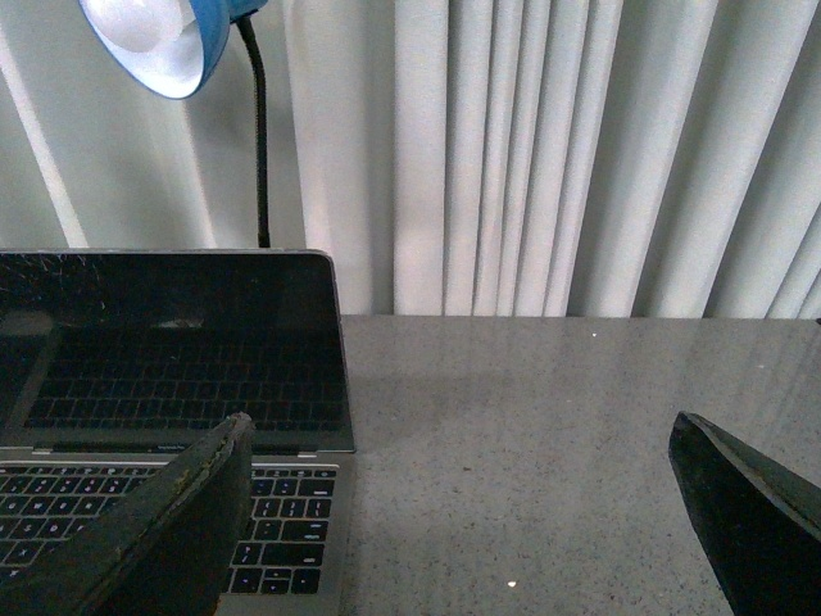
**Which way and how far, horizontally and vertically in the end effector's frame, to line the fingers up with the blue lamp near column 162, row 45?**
Left: 17.9cm / up: 5.5cm

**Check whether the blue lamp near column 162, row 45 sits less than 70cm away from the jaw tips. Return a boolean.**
True

